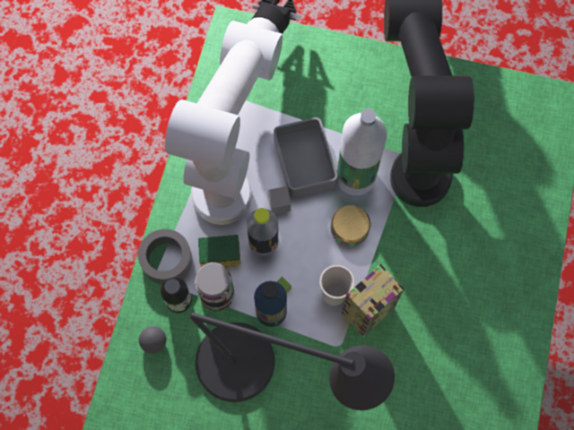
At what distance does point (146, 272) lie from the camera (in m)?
1.844

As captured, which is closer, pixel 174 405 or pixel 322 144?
pixel 174 405

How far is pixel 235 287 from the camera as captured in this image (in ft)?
6.181

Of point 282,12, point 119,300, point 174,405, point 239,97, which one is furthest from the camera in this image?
point 119,300

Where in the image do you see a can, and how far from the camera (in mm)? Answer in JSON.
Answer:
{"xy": [350, 225], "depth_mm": 1894}

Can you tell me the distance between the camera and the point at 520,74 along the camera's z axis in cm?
205.5

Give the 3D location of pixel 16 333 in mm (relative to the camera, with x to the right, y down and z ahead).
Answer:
(-812, 357, 2662)

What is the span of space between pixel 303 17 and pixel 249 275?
1.399 meters

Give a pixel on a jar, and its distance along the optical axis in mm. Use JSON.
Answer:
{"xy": [214, 287], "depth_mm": 1756}

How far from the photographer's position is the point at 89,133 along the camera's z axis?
2.881 m

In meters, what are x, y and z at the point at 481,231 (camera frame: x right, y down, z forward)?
(0.422, 0.036, 1.927)

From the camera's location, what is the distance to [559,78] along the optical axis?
295.4cm

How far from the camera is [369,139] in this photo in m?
1.712

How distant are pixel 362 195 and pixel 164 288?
0.486 metres

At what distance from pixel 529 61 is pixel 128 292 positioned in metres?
1.727

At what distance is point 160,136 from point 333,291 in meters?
1.197

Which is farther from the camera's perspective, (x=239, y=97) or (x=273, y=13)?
(x=273, y=13)

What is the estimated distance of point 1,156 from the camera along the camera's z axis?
9.363 ft

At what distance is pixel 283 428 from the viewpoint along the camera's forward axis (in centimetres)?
178.7
